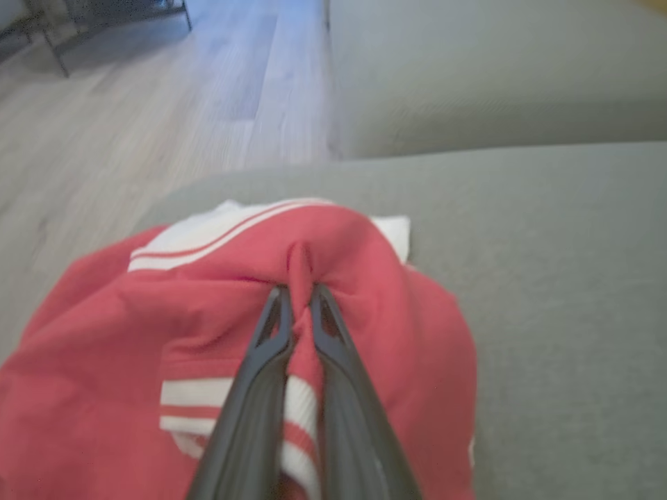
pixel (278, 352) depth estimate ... 77 mm
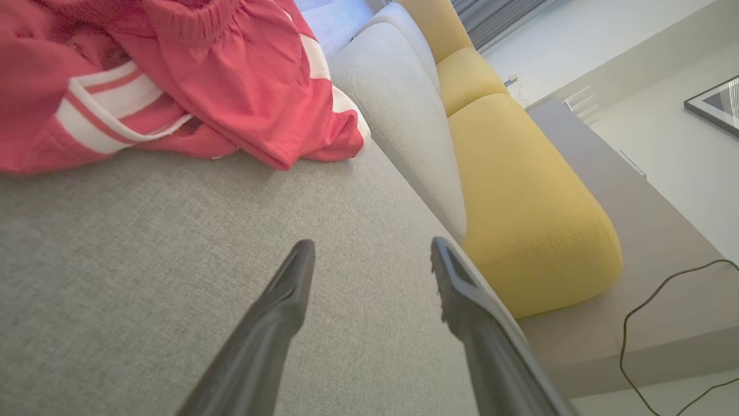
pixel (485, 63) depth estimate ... 2050 mm
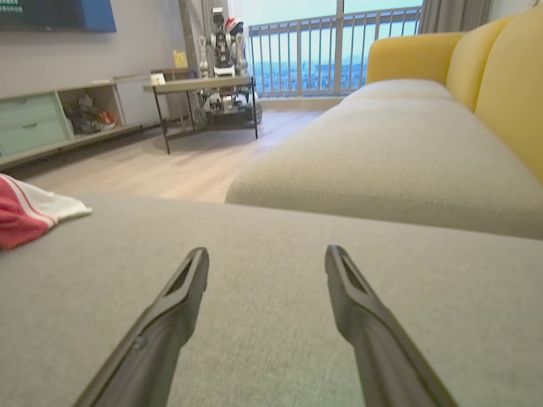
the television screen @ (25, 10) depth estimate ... 1964 mm
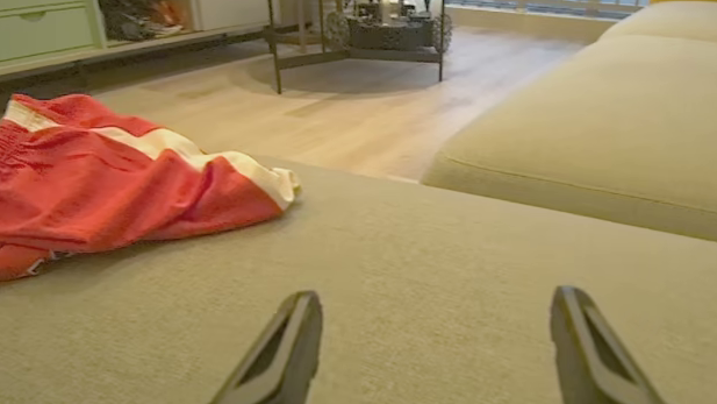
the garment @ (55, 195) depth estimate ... 411 mm
